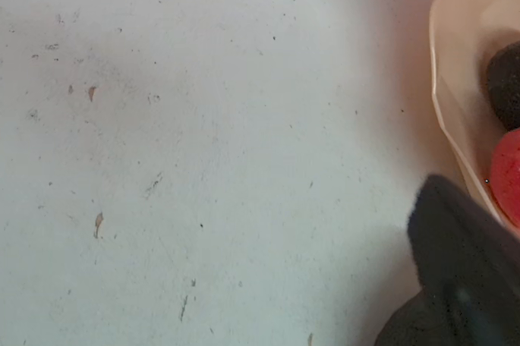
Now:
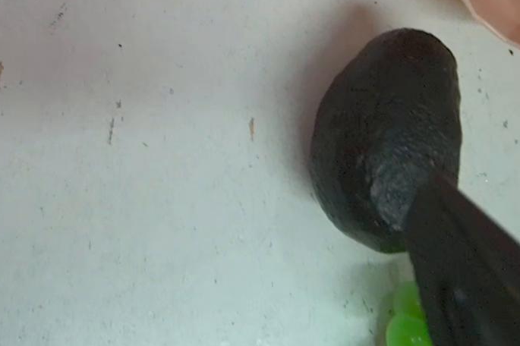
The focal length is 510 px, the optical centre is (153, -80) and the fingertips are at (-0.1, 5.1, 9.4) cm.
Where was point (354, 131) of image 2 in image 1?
out of view
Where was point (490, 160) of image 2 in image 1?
out of view
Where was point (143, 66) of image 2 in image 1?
[219, 251]
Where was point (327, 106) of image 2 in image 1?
[385, 340]
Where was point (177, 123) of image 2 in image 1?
[242, 317]
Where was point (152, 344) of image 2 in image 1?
out of view
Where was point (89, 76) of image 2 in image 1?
[171, 247]
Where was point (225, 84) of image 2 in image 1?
[289, 291]
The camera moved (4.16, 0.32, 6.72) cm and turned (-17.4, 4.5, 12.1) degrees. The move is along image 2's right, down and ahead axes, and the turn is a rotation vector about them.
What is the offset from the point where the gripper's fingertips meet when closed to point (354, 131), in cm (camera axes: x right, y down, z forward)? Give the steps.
Same point in image 1: out of view, so can't triangulate
Estimated depth: about 21.0 cm
Right of the camera: about 8.3 cm
Down from the camera: about 8.1 cm
Offset = (right, down, depth) - fingertips = (8.3, 8.1, 21.0) - (-0.1, 5.1, 9.4) = (8.4, 3.0, 11.6) cm
Is that point where the fingertips would close? no
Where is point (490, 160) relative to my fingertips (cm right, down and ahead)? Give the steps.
Same point in image 1: out of view, so can't triangulate
Estimated depth: about 26.8 cm
Right of the camera: about 17.7 cm
Down from the camera: about 11.8 cm
Offset = (right, down, depth) - fingertips = (17.7, 11.8, 26.8) - (-0.1, 5.1, 9.4) = (17.8, 6.7, 17.4) cm
Is that point where the fingertips would close? no
